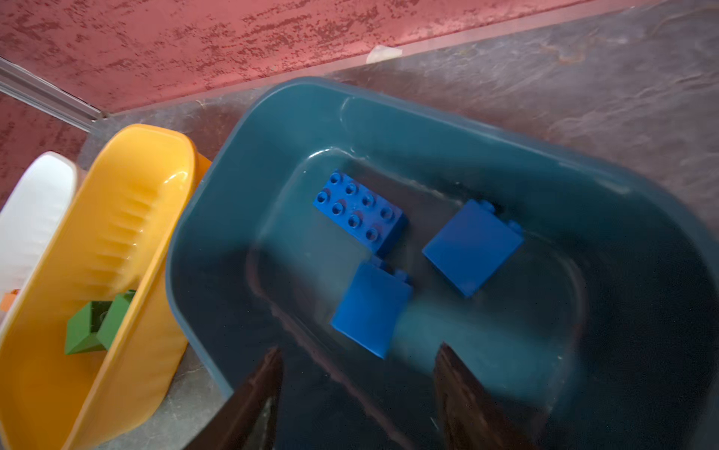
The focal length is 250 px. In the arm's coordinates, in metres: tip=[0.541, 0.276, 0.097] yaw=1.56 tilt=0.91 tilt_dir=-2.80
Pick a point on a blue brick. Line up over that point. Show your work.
Blue brick: pixel (378, 296)
Spot straight below the gripper: (386, 350)
Offset right in the picture: about -0.002 m
Offset up in the picture: about 0.026 m
Picture right, in the arm's axes = (cos(yaw), sin(yaw)) = (cos(1.56), sin(1.56)) = (0.011, 1.000)
Picture up, in the arm's axes = (-sin(yaw), cos(yaw)) = (-1.000, 0.011)
Move = offset right * picture right + offset up * picture up = -0.002 * (0.011, 1.000) + 0.026 * (-1.000, 0.011) = (-0.026, -0.002) m
New position = tip + move = (0.541, 0.276) + (-0.026, -0.002) = (0.515, 0.274) m
Distance to move = sqrt((-0.026)^2 + (-0.002)^2) = 0.026 m
Lined up to begin with (within 0.02 m)? 0.026 >= 0.02, so no
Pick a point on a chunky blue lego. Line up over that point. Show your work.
Chunky blue lego: pixel (475, 242)
Spot straight below the gripper: (386, 350)
Offset right in the picture: about 0.050 m
Offset up in the picture: about 0.049 m
Picture right, in the arm's axes = (cos(yaw), sin(yaw)) = (cos(1.56), sin(1.56)) = (0.011, 1.000)
Picture up, in the arm's axes = (-sin(yaw), cos(yaw)) = (-1.000, 0.011)
Move = offset right * picture right + offset up * picture up = 0.050 * (0.011, 1.000) + 0.049 * (-1.000, 0.011) = (-0.048, 0.051) m
New position = tip + move = (0.541, 0.276) + (-0.048, 0.051) = (0.493, 0.327) m
Distance to move = sqrt((-0.048)^2 + 0.051^2) = 0.070 m
Lined up to begin with (within 0.02 m)? 0.070 >= 0.02, so no
